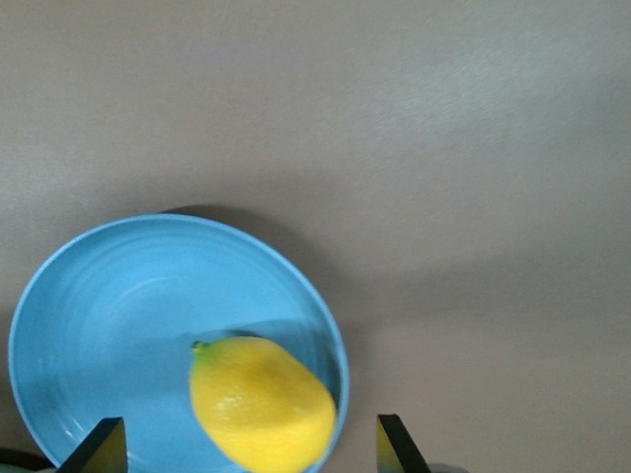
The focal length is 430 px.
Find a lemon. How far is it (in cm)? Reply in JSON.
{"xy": [261, 407], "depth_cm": 20.5}
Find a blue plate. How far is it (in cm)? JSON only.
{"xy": [113, 332], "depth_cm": 25.9}
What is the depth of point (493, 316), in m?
0.250
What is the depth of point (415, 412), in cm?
26.8
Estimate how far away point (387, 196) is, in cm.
23.7
